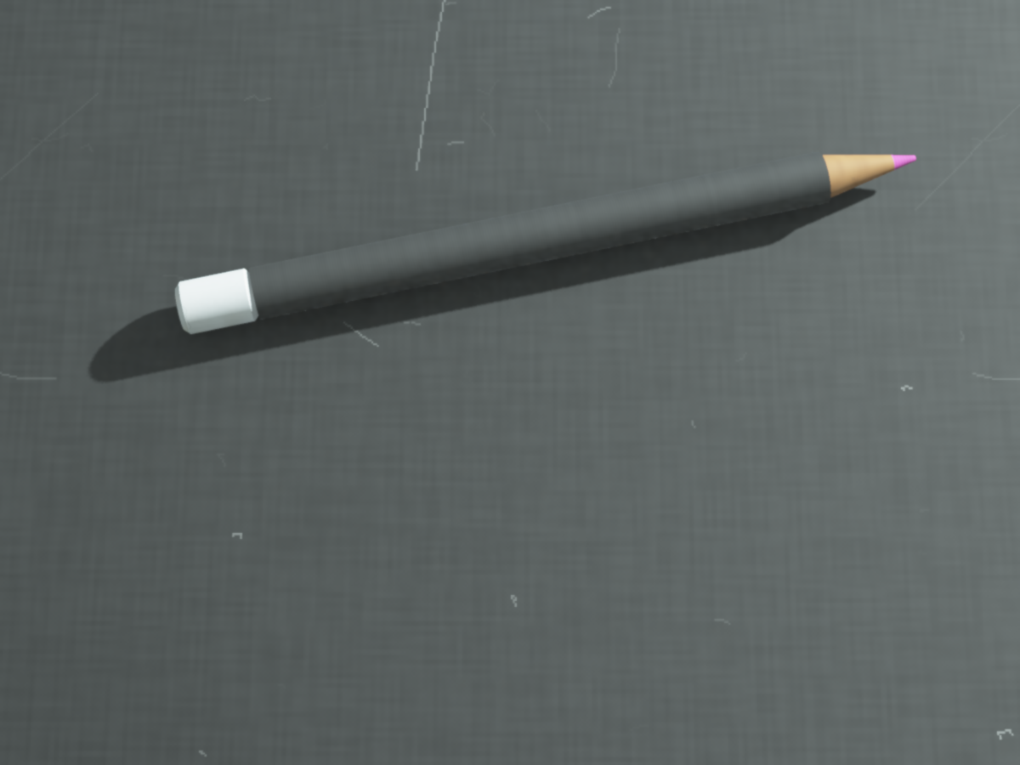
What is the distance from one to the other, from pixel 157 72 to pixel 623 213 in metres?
0.093

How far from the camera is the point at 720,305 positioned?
34.5 centimetres

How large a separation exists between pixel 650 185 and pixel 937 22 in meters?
0.065

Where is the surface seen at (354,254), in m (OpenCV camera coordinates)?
(-0.028, -0.023, 0.338)

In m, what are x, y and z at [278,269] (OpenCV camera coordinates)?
(-0.041, -0.020, 0.338)

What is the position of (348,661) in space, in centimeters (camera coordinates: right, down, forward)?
(-2.8, 4.8, 32.7)

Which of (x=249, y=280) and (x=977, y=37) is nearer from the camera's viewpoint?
(x=249, y=280)

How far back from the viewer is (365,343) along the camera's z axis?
343 mm

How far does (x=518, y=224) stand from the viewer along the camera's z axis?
0.340m

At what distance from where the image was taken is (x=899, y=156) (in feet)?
1.138

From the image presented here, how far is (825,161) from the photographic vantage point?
343 mm

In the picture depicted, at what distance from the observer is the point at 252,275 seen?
33.7 centimetres

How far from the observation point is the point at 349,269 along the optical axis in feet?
1.106

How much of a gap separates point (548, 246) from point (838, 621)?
0.274ft

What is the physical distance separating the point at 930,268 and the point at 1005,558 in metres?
0.055

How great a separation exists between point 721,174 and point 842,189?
0.023 metres

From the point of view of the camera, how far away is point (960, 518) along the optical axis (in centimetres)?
33.4

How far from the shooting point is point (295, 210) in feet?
1.150

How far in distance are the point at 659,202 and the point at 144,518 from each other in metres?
0.108
